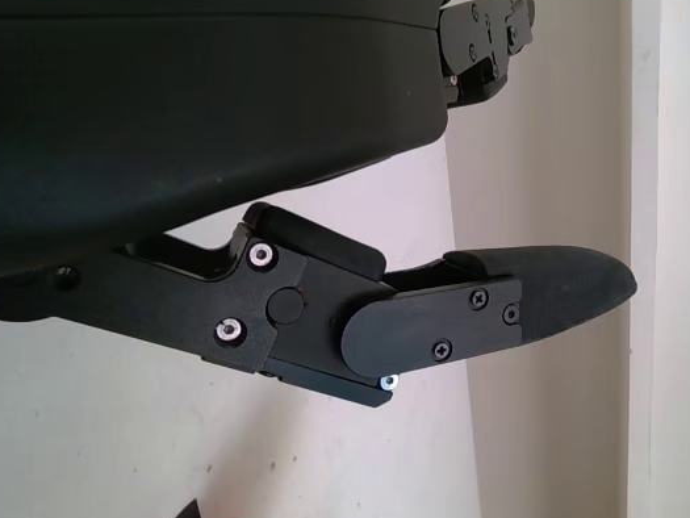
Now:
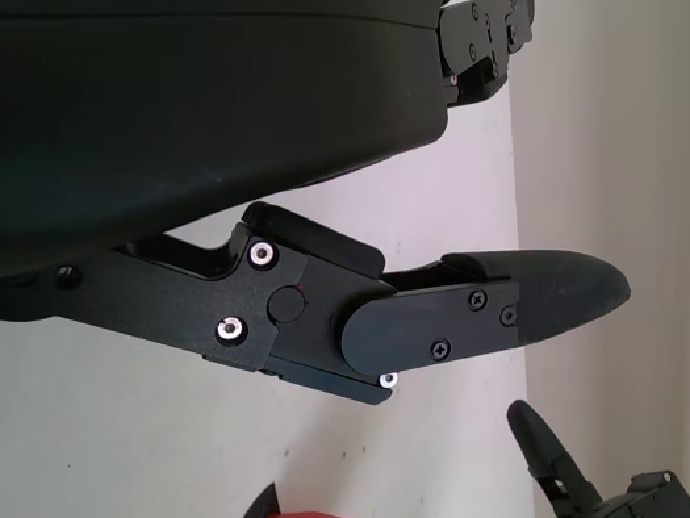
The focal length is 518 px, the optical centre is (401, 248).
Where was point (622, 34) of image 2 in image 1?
[548, 42]
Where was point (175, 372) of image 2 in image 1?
[80, 395]
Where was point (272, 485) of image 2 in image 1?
[194, 502]
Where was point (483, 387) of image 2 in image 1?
[423, 388]
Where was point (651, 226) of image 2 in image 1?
[581, 227]
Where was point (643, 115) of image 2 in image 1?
[570, 120]
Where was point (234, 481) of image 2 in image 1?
[151, 501]
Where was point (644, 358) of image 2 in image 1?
[579, 353]
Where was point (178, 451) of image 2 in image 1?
[85, 475]
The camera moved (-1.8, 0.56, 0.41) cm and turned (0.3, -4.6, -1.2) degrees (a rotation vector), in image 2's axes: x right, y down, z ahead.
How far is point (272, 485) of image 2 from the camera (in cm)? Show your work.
Same point in image 1: (194, 502)
Lens distortion: small
Without the rotation = (194, 502) rotated by (-0.3, 4.6, 1.2) degrees = (235, 494)
Shift in x = 235 - 272 = -37 px
Pixels from centre = 235 - 401 = -166 px
Depth = (focal length × move right - pixels from centre × move ahead) / shift = (518 × (-1.8) - (-166) × 0.41) / (-37) = (-932.4 - (-68.06)) / (-37) = -864.34 / (-37) = 23.4 cm
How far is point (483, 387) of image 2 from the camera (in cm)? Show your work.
Same point in image 1: (423, 388)
Lens distortion: small
Without the rotation = (423, 388) rotated by (-0.3, 4.6, 1.2) degrees = (462, 393)
Shift in x = 462 - 483 = -21 px
Pixels from centre = 462 - 401 = 61 px
Depth = (focal length × move right - pixels from centre × move ahead) / shift = (518 × (-1.8) - 61 × 0.41) / (-21) = (-932.4 - 25.01) / (-21) = -957.41 / (-21) = 45.6 cm
